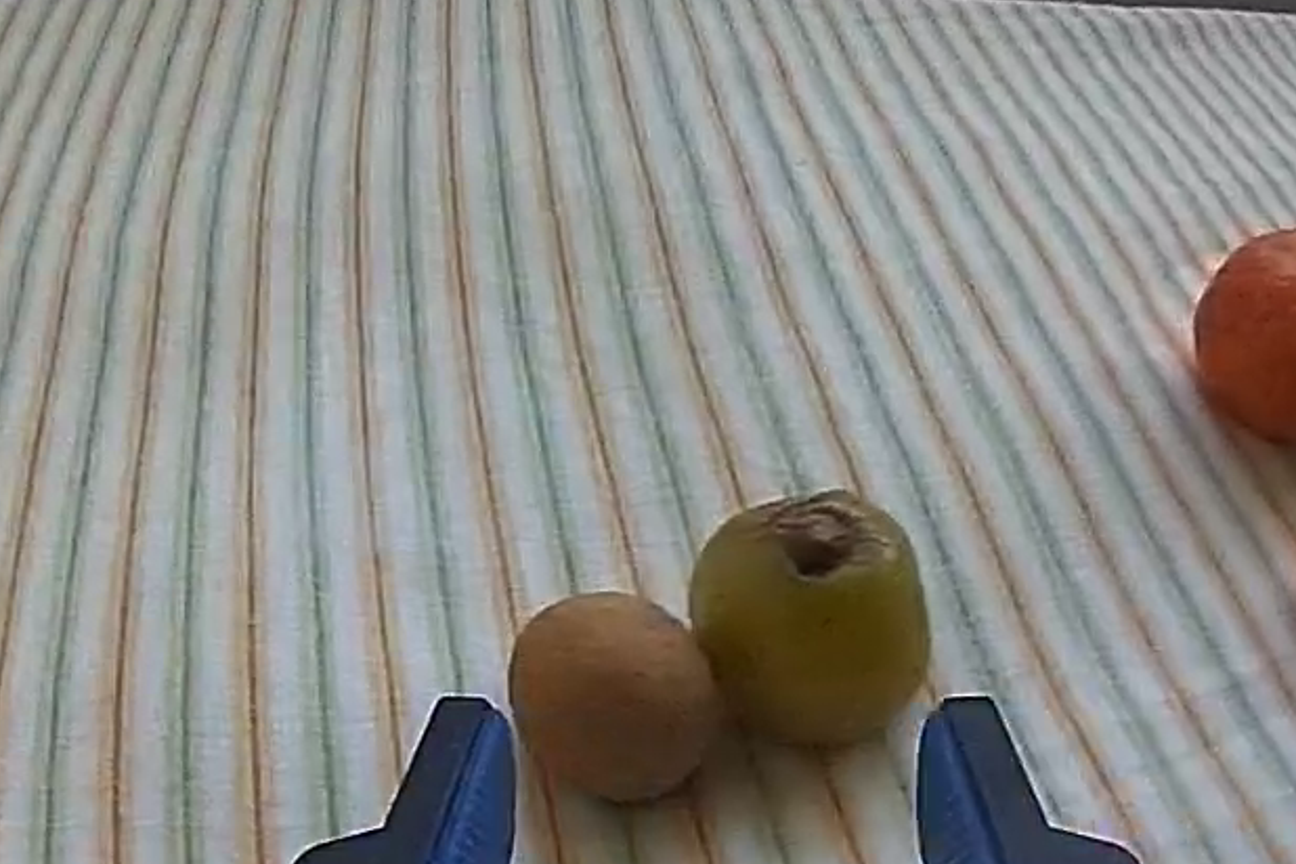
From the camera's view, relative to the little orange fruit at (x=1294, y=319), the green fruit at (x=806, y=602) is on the left.
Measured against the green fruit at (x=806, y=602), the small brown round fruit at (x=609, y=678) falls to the left in the image.
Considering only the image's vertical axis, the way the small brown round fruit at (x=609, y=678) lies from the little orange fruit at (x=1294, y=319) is down.
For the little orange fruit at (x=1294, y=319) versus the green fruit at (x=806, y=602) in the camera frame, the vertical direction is up.
